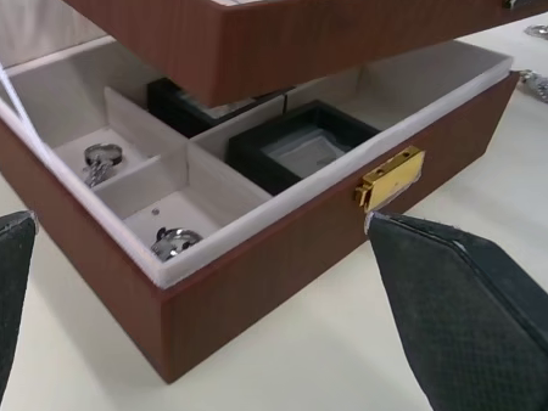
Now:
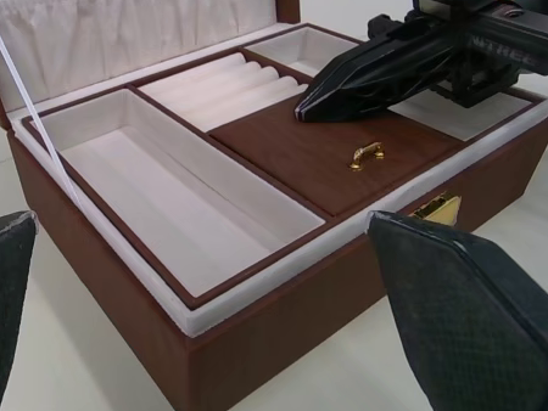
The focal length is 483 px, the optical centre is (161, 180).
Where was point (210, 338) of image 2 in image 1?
[181, 289]
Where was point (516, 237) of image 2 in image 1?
[480, 192]
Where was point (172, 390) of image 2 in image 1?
[147, 345]
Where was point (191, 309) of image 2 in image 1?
[163, 260]
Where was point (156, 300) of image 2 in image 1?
[128, 254]
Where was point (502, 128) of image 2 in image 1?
[467, 84]
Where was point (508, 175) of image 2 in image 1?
[472, 132]
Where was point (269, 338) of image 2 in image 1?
[241, 290]
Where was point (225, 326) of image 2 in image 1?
[197, 277]
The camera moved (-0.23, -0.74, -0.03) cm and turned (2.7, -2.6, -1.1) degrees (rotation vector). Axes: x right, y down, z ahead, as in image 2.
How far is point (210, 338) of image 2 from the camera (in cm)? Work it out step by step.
In image 1: (181, 289)
Lens distortion: small
With the camera's turn undone = (181, 289) rotated by (-2.7, 2.6, 1.1) degrees = (201, 314)
Shift in y = 314 − 338 = -24 px
Pixels from centre = 314 − 180 = 134 px
Depth = (focal length × move down − pixels from centre × move ahead) ÷ shift = (483 × (-0.74) − 134 × (-0.03)) ÷ (-24) = (-357.42 − (-4.02)) ÷ (-24) = -353.4 ÷ (-24) = 14.7 cm
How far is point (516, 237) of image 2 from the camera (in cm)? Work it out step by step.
In image 1: (480, 192)
Lens distortion: too large to triangulate
Depth by eye ≈ 23.3 cm
